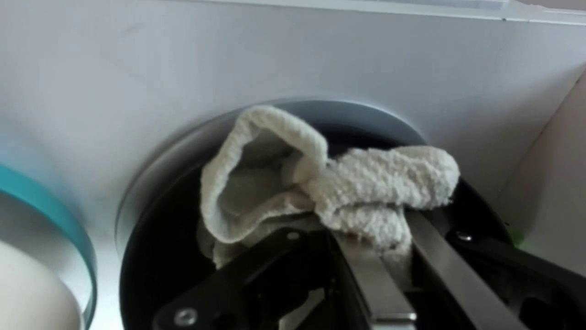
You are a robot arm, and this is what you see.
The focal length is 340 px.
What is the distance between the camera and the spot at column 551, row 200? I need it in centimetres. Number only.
17.1
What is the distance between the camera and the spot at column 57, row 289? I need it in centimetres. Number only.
11.9
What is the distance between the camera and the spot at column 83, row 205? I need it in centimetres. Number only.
14.2
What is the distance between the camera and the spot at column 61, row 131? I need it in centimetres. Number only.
12.1
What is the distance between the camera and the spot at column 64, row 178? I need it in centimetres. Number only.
13.3
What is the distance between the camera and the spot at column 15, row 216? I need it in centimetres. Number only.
12.9
